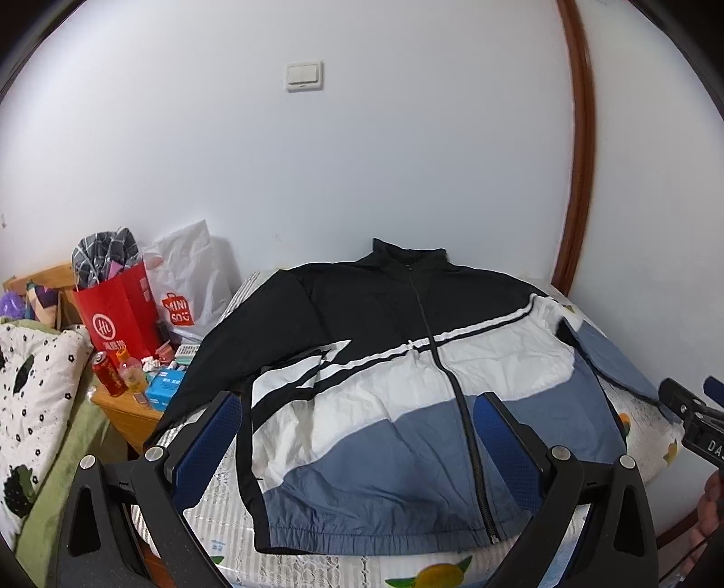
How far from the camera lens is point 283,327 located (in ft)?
1.465

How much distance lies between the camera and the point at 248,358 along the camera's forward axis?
0.382 meters

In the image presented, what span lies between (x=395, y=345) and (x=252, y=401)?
0.229m

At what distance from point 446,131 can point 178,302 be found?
771mm

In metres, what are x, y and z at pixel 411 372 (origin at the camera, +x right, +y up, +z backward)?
(0.073, -0.080, -0.367)

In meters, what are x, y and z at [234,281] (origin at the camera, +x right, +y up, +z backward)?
(-0.341, 0.086, -0.720)

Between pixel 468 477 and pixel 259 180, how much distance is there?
2.277 ft

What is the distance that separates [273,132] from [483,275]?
613 millimetres

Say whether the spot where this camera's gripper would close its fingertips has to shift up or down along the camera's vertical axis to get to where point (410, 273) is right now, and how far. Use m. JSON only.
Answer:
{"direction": "up", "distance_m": 0.128}

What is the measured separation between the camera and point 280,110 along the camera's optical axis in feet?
1.642

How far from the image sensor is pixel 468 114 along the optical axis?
501 millimetres

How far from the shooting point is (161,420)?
28.6cm

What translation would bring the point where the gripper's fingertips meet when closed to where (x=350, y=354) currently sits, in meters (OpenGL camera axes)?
(-0.010, -0.028, -0.283)

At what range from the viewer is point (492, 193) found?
1.976 ft

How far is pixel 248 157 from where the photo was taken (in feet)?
1.822

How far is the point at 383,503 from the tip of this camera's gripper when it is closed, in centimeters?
17.1

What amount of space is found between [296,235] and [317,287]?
18.1 cm

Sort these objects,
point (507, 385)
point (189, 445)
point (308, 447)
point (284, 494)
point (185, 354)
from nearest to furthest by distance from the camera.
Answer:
point (189, 445), point (284, 494), point (308, 447), point (507, 385), point (185, 354)

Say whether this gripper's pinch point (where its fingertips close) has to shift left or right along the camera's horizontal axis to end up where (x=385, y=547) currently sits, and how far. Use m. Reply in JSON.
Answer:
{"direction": "right", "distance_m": 0.025}

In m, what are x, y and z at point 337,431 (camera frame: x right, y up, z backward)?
(-0.023, -0.135, -0.296)

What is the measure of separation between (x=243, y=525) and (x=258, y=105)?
29.83 inches

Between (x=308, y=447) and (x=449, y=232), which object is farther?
(x=449, y=232)

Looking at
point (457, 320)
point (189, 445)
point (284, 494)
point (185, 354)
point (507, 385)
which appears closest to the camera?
point (189, 445)

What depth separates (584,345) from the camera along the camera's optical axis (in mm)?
383

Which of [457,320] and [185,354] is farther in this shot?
[185,354]

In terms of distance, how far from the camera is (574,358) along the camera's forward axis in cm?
37.1

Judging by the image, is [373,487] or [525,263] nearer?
[373,487]
